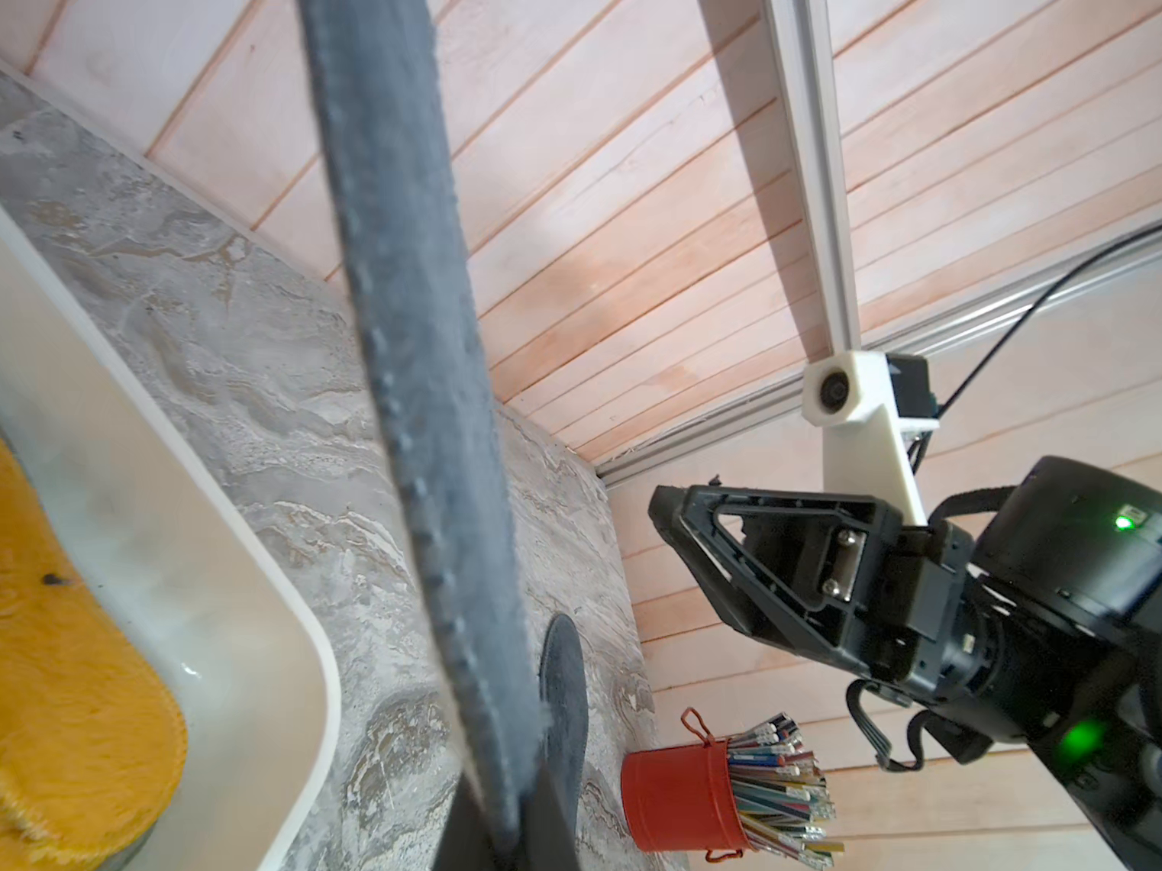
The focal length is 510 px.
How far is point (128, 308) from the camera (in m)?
0.284
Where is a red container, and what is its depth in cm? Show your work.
Position in the image: (680, 809)
Edges: (623, 802), (729, 779)
Size in pixels = √((729 - 623)² + (802 - 779)²) = 108 px
Actual size ≈ 11.0 cm
Distance from the camera = focal length × actual size / size in pixels = 510 × 11.0 / 108 = 51.9 cm
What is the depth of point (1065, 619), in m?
0.213
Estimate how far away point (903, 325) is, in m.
0.659
